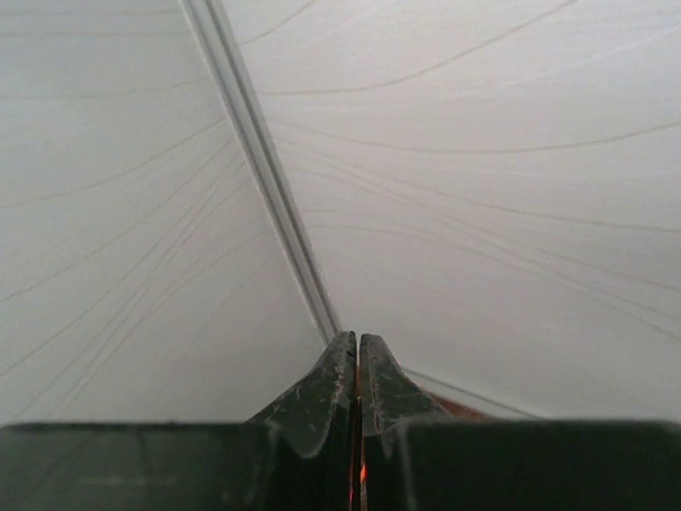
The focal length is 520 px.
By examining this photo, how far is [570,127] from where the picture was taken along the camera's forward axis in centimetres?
41.6

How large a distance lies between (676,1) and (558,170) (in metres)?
0.15

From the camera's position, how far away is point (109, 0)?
54.4 centimetres

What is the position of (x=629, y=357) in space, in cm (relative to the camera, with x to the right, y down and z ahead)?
(30.3, 10.7, 51.7)

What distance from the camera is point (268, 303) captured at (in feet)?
2.56

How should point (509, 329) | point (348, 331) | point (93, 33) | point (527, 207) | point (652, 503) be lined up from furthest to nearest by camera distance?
point (348, 331)
point (509, 329)
point (93, 33)
point (527, 207)
point (652, 503)

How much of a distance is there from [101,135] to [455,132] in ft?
1.21

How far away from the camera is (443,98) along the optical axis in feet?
1.57

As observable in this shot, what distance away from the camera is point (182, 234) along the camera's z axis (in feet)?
2.14

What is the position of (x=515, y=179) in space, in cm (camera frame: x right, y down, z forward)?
(16.6, -7.1, 48.1)

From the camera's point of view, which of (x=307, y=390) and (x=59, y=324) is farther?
(x=59, y=324)

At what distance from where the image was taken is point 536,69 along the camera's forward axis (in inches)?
16.05

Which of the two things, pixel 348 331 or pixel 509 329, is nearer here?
pixel 509 329

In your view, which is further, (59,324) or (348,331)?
(348,331)

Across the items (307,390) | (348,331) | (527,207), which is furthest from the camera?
(348,331)

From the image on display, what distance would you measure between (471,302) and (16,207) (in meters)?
0.50

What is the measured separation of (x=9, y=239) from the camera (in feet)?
1.68

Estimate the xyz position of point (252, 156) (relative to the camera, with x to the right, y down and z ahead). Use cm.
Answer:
(-11.6, -13.2, 69.6)

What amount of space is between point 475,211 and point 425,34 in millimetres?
181

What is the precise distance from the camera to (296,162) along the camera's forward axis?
2.248ft

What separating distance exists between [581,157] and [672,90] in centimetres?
8.5

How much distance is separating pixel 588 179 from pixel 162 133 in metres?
0.46

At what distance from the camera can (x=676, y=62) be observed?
342 millimetres
